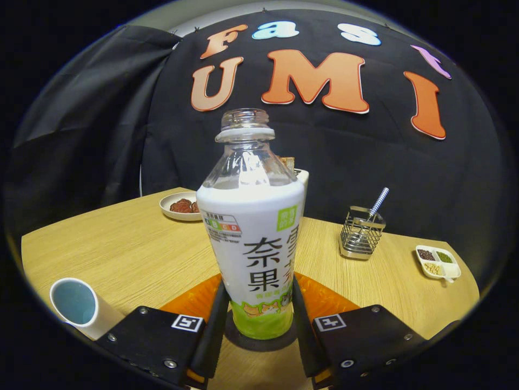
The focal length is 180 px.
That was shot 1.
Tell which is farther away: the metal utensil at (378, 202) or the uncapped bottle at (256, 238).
metal utensil
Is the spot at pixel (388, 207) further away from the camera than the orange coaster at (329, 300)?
yes
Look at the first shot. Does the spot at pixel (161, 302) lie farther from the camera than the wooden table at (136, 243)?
no
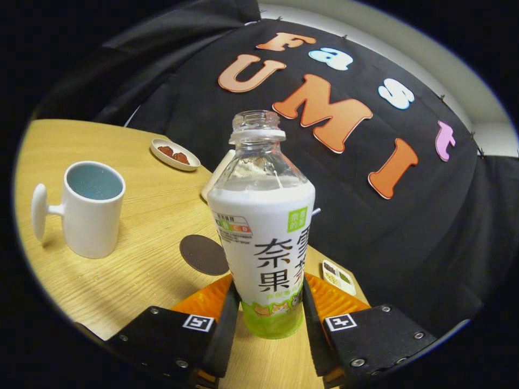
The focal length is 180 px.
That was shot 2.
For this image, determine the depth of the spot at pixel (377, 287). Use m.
0.615
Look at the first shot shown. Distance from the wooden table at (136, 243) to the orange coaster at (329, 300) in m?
0.376
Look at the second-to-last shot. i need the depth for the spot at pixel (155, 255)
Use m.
0.277
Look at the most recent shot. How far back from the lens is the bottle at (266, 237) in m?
0.077
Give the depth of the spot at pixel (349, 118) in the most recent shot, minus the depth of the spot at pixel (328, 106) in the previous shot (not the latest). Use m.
0.148
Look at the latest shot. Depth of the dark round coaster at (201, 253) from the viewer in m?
0.260
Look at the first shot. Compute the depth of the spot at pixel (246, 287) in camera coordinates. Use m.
0.090
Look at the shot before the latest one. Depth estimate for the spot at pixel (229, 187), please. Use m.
0.074
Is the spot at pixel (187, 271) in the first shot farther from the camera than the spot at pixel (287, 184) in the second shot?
yes
